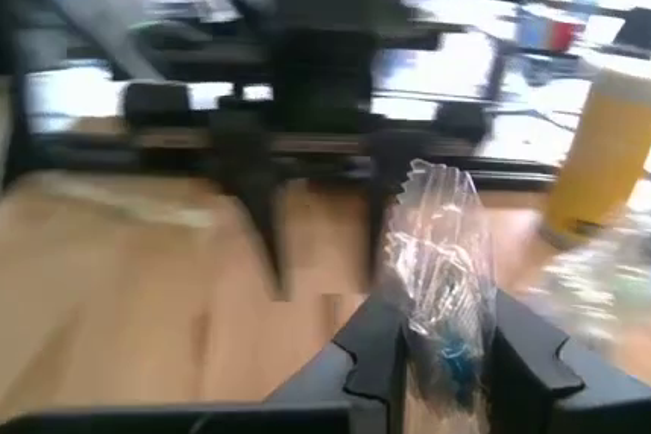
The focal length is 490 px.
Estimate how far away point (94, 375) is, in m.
0.34
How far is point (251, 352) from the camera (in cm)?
37.8
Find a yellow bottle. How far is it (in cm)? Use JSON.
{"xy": [633, 87], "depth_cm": 49.2}
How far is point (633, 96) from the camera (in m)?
0.49
